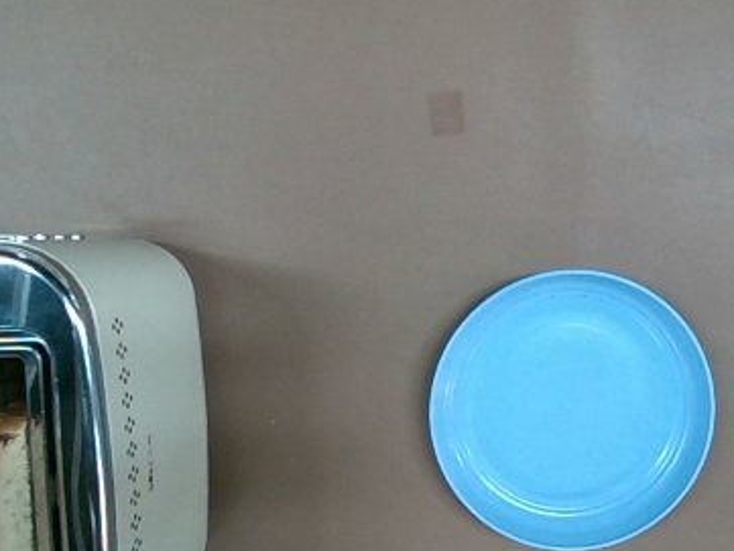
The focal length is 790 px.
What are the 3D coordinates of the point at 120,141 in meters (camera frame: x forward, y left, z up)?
(0.574, 0.170, 0.094)

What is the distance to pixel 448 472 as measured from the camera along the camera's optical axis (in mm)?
544

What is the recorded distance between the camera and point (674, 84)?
536 mm

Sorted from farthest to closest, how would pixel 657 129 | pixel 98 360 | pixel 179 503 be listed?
pixel 657 129
pixel 179 503
pixel 98 360

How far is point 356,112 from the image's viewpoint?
0.557 meters

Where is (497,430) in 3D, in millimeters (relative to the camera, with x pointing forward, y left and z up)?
(555, -93, -110)

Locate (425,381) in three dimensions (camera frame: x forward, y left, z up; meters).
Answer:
(0.565, -0.043, -0.076)

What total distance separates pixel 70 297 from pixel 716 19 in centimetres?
45.2

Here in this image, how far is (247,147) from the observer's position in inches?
22.28

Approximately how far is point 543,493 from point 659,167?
9.73 inches

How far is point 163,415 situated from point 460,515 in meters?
0.226

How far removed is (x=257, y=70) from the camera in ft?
1.843

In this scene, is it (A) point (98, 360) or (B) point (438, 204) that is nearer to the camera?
(A) point (98, 360)

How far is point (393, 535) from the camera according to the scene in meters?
0.574

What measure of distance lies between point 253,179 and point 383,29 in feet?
0.455

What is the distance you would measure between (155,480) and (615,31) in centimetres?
41.8

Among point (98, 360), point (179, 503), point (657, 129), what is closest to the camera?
point (98, 360)

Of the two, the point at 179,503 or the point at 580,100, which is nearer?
the point at 179,503

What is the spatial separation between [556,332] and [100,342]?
29.9 cm

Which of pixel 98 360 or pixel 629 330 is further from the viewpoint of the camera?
pixel 629 330

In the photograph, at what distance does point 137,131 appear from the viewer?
1.878 ft

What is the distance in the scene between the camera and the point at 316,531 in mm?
579

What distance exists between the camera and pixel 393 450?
22.44 inches
